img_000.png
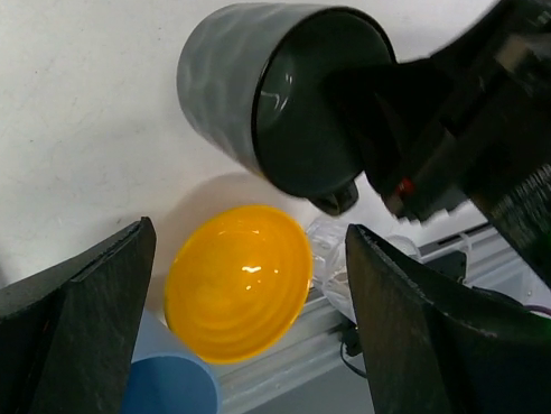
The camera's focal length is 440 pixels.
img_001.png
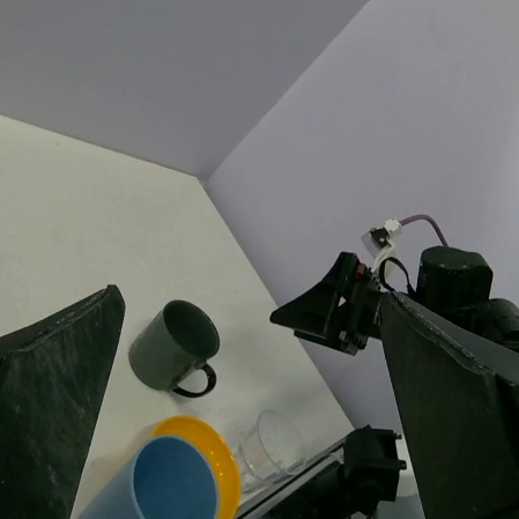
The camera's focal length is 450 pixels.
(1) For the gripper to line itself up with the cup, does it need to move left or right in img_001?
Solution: left
